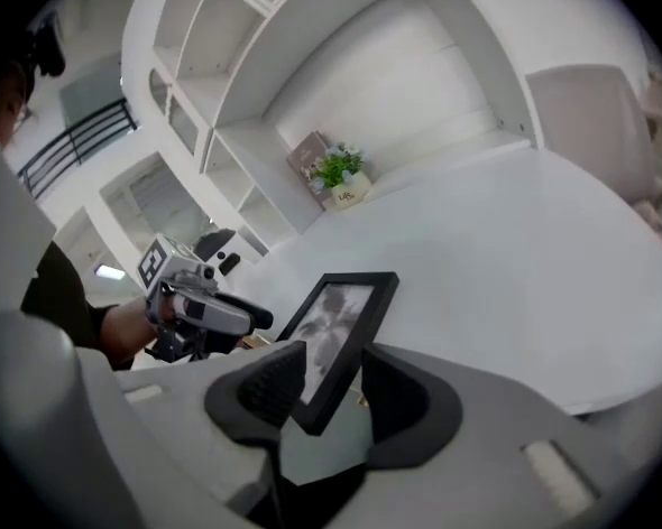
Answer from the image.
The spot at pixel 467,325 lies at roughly 0.100 meters from the camera.
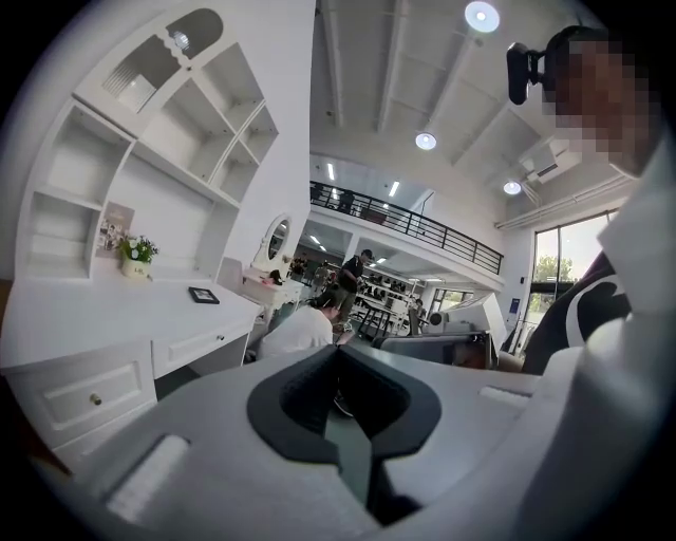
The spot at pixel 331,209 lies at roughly 4.764 meters from the camera.
